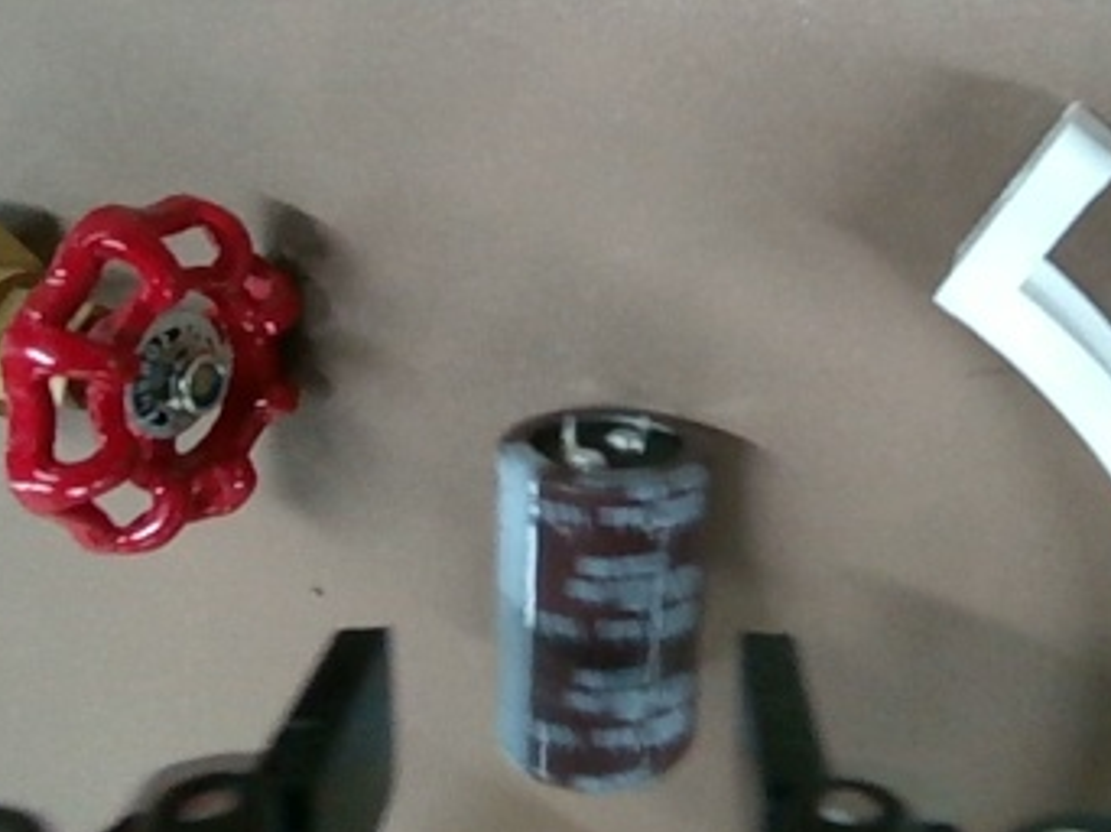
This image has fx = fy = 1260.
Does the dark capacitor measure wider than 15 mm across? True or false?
True

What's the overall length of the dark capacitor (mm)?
52 mm

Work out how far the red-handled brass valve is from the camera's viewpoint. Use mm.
163 mm

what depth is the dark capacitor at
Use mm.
168 mm

